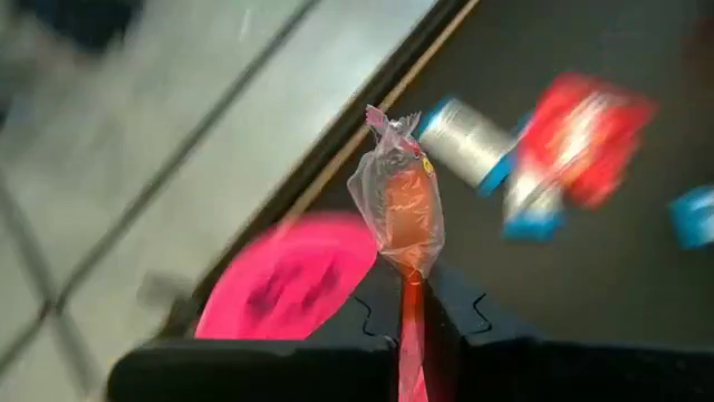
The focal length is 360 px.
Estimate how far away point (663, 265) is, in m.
0.25
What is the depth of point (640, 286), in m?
0.25
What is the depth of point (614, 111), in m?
0.28
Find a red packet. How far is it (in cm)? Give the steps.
Position in the image: (591, 116)
Endpoints: (535, 113), (629, 158)
Apparent size = √((629 - 535)² + (158 - 113)²) = 104 px
Actual size ≈ 7.8 cm
Depth = focal length · actual size / apparent size = 360 · 7.8 / 104 = 27.0 cm
